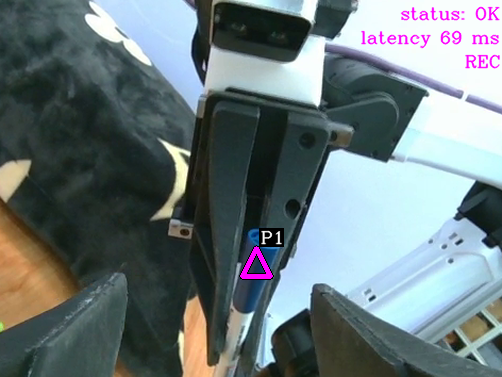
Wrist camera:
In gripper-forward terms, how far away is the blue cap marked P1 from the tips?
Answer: 0.009 m
